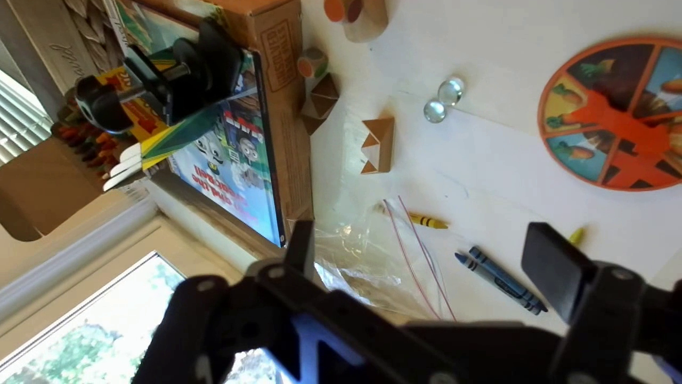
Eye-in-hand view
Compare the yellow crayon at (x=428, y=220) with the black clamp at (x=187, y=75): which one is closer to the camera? black clamp
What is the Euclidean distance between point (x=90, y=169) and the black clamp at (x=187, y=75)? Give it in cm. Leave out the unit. 13.6
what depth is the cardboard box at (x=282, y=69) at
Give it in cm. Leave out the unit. 34.5
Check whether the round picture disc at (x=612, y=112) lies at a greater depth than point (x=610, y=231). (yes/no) No
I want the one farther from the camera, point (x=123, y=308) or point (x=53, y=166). point (x=123, y=308)
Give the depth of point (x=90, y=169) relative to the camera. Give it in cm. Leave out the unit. 35.8
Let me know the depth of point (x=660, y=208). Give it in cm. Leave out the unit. 24.6
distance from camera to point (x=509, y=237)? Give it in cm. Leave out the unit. 33.6
